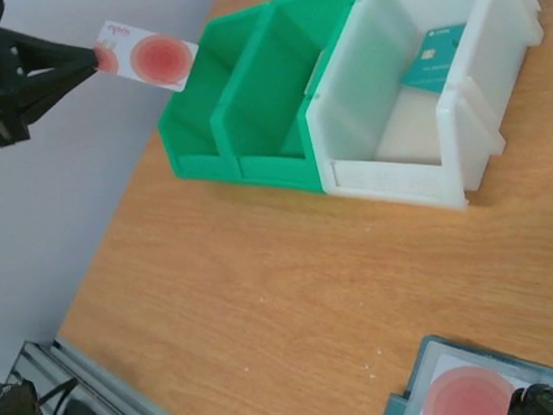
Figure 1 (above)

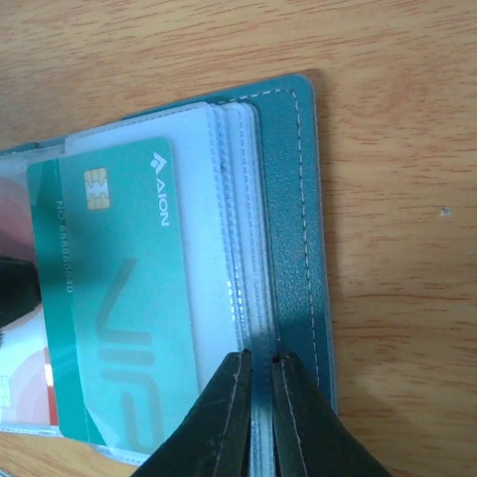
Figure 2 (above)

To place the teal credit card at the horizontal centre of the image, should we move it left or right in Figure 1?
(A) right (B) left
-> (B)
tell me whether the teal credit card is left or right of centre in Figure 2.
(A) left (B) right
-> (A)
